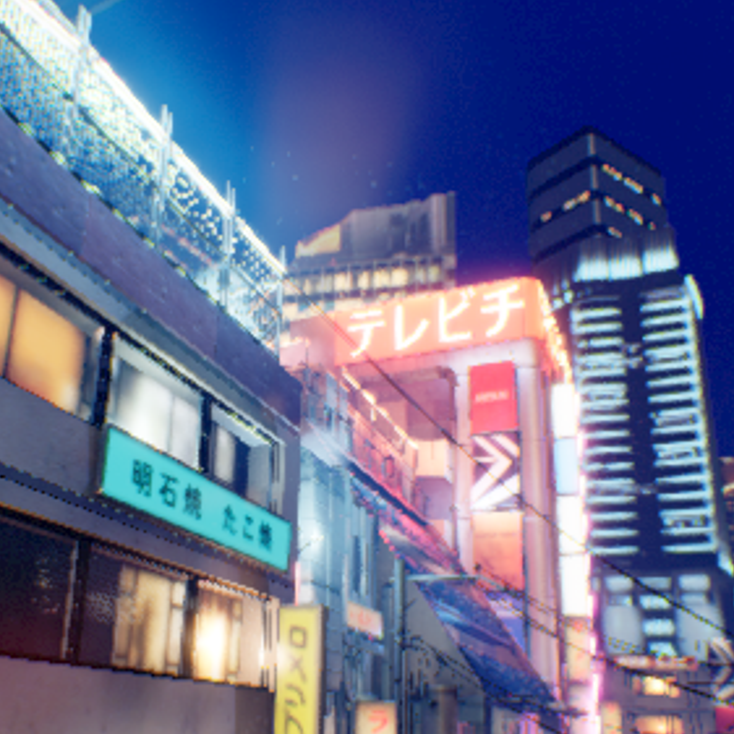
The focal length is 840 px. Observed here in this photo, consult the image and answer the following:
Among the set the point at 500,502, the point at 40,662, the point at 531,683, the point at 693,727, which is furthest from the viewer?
the point at 693,727

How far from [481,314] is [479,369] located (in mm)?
4060

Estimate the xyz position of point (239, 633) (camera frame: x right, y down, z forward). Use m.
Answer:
(-2.35, 4.86, 14.46)

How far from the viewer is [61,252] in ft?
33.9

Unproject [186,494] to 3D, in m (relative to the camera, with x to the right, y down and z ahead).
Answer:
(-2.74, 1.97, 12.16)

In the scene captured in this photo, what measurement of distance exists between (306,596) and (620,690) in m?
54.3

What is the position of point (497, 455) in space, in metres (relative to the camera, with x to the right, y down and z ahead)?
(7.14, 5.38, 48.75)

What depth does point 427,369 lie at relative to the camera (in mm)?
50961

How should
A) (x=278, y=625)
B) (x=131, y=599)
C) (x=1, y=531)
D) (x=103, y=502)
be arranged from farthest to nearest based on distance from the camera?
(x=278, y=625) > (x=131, y=599) > (x=103, y=502) > (x=1, y=531)

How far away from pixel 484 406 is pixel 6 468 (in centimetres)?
4280

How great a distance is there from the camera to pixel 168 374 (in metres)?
13.0

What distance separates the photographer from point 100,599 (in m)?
11.0

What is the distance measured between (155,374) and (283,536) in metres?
4.14

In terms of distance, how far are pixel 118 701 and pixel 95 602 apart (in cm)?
147

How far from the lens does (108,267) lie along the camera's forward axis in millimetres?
11192

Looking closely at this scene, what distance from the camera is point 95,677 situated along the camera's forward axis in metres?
9.63

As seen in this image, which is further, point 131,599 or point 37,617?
point 131,599

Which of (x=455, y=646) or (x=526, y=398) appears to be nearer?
(x=455, y=646)

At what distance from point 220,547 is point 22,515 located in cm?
439

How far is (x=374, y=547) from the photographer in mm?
25301

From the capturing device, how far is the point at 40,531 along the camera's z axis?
1001 centimetres

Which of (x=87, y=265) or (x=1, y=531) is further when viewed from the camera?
(x=87, y=265)

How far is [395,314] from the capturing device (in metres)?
55.5
